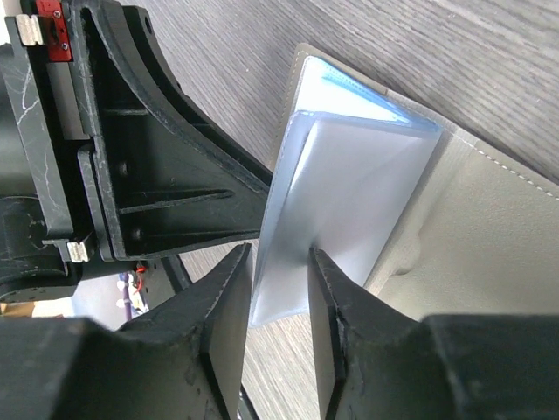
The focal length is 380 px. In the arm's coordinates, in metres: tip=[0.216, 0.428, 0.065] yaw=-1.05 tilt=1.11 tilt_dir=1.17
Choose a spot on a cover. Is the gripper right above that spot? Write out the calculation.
Cover: at (514, 237)
Going straight down, the gripper lands at: (356, 241)
Offset right in the picture ≈ 0.068 m
Offset up in the picture ≈ 0.010 m
Picture right, in the arm's axes = (cos(yaw), sin(yaw)) = (cos(-1.05), sin(-1.05)) = (0.498, -0.867)
Picture up, in the arm's axes = (-sin(yaw), cos(yaw)) = (0.867, 0.498)
Move = offset right · picture right + offset up · picture up = 0.068 · (0.498, -0.867) + 0.010 · (0.867, 0.498) = (0.043, -0.054) m
Goal = tip + move = (0.216, 0.428) + (0.043, -0.054) = (0.259, 0.374) m
Length of the move = √(0.043² + (-0.054)²) = 0.069 m
Lined up (within 0.02 m)? 0.069 ≥ 0.02, so no
